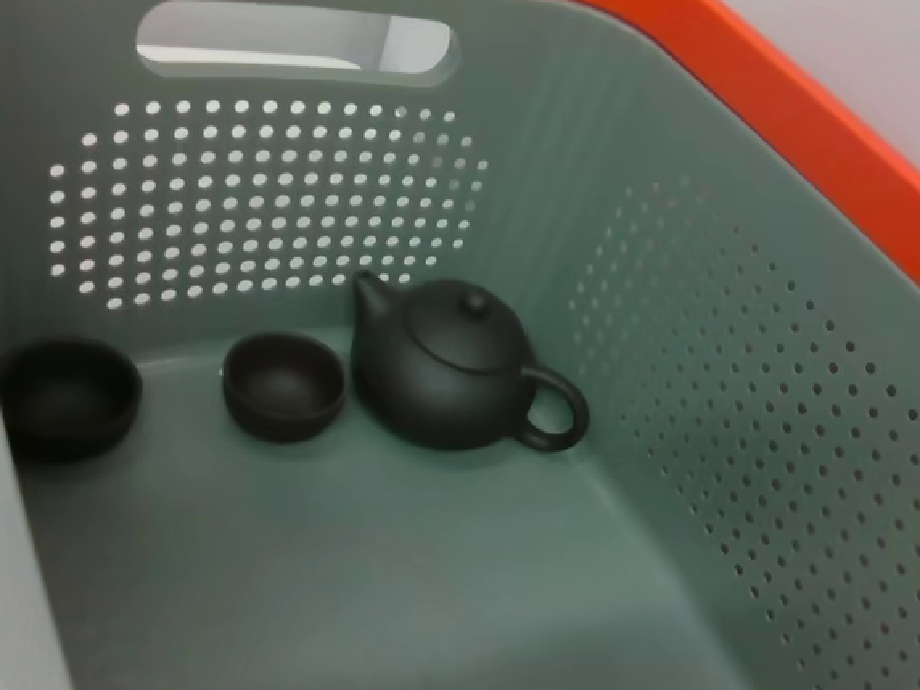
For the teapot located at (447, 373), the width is 3.6 in.
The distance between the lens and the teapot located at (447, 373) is 15.4 in.
